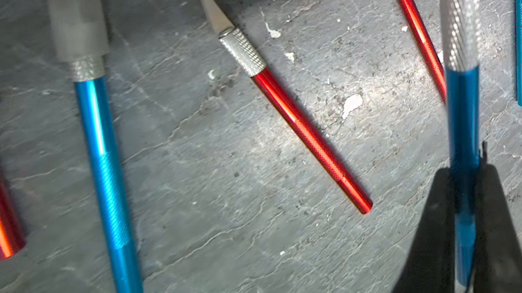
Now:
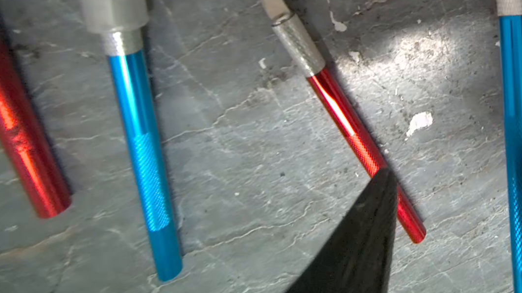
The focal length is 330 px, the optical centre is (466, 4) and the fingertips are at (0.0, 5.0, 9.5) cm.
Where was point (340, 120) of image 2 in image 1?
[285, 113]
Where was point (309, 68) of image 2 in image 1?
[253, 72]
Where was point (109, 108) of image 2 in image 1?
[68, 139]
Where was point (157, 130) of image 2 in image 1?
[117, 150]
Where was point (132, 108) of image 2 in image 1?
[97, 129]
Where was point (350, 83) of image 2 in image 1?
[289, 80]
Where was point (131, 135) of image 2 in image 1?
[95, 155]
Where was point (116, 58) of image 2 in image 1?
[83, 84]
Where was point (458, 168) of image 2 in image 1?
[391, 140]
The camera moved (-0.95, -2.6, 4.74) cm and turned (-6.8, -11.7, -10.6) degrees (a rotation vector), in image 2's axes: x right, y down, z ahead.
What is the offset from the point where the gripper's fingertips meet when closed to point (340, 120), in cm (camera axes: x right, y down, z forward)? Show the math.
Match in image 1: (285, 113)
Lens distortion: small
With the camera's turn undone = (285, 113) rotated by (6.8, 11.7, 10.6) degrees = (357, 39)
Disparity in y = 39 − 120 = -81 px
Pixels from centre = 39 − 4 = 35 px
Depth = (focal length × move down − pixels from centre × move ahead) / disparity = (330 × (-2.6) − 35 × 4.74) / (-81) = (-858 − 165.9) / (-81) = -1023.9 / (-81) = 12.6 cm
Right of the camera ≈ -4.8 cm
Down from the camera ≈ 4.1 cm
Offset = (right, down, depth) − fingertips = (-4.8, 4.1, 12.6) − (0.0, 5.0, 9.5) = (-4.8, -0.9, 3.1) cm
Is that point where the fingertips would close? no
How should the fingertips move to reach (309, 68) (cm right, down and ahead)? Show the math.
Match in image 1: (253, 72)
Lens distortion: small
With the camera's turn undone = (253, 72) rotated by (6.8, 11.7, 10.6) degrees = (335, -3)
Disparity in y = -3 − 68 = -71 px
Pixels from centre = -3 − 4 = -7 px
Depth = (focal length × move down − pixels from centre × move ahead) / disparity = (330 × (-2.6) − (-7) × 4.74) / (-71) = (-858 − (-33.18)) / (-71) = -824.82 / (-71) = 11.6 cm
Right of the camera ≈ -5.5 cm
Down from the camera ≈ 2.1 cm
Offset = (right, down, depth) − fingertips = (-5.5, 2.1, 11.6) − (0.0, 5.0, 9.5) = (-5.5, -2.9, 2.1) cm
Is that point where the fingertips would close? no
